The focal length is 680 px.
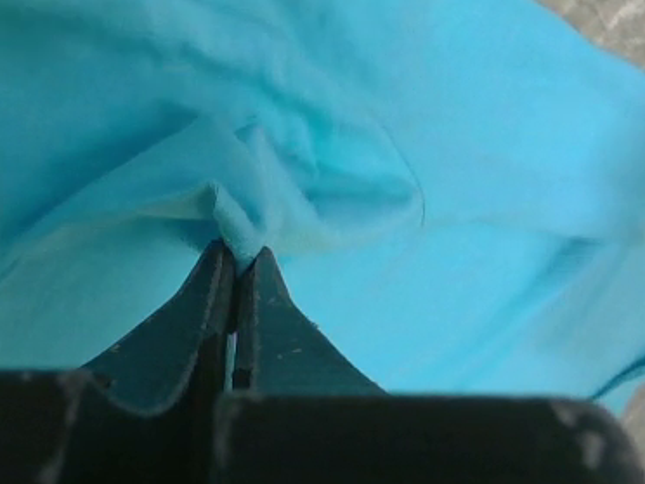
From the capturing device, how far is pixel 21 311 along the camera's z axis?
7.61 inches

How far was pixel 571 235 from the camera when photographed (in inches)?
14.80

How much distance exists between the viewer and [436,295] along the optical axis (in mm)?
329

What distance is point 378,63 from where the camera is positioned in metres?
0.24

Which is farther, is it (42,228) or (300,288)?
(300,288)

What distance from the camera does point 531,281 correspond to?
1.254 feet

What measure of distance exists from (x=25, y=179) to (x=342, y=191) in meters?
0.11

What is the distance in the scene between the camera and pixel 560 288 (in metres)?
0.40

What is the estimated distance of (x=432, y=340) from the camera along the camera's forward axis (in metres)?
0.34

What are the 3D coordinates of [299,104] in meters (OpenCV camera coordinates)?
(-0.008, -0.045, 0.220)

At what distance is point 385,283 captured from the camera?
30.1 cm

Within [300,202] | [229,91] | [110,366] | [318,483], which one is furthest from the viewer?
[300,202]

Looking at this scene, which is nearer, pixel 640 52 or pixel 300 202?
pixel 300 202

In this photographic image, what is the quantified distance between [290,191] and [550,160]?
0.17m

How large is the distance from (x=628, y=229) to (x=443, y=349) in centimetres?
15.2

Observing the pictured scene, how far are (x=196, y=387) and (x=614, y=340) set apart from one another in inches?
18.95

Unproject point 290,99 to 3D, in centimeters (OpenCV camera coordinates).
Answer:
(-1.1, -4.6, 21.7)

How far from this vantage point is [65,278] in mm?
197

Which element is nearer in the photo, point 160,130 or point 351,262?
point 160,130

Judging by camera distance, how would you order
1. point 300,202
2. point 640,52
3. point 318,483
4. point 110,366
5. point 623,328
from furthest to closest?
point 623,328, point 640,52, point 300,202, point 110,366, point 318,483

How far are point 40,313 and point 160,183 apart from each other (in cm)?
5.6

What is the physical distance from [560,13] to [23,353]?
0.26m

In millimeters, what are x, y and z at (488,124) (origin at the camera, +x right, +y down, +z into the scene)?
(71, -51, 296)
